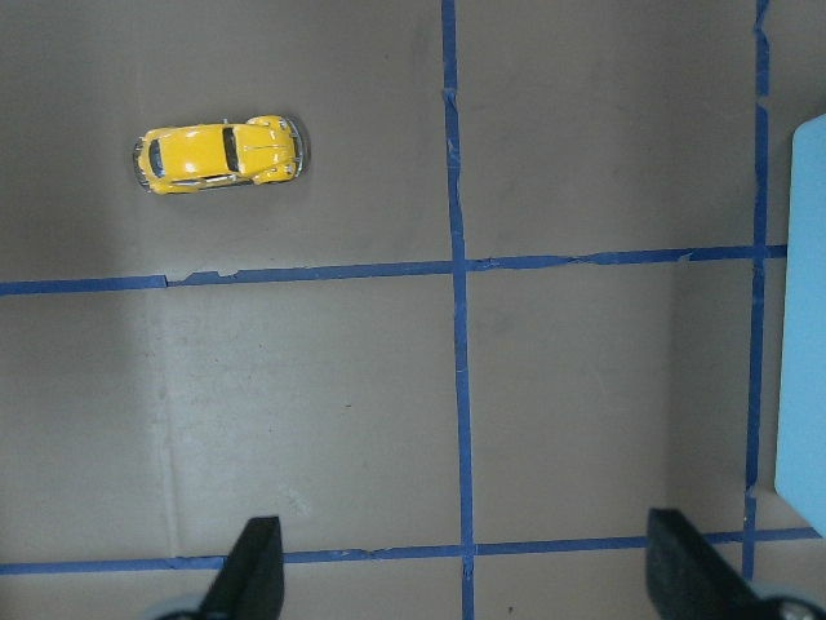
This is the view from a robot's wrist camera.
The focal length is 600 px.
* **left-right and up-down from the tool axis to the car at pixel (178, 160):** Left by 7 in; up by 5 in.
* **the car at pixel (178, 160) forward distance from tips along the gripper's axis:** 12 in.
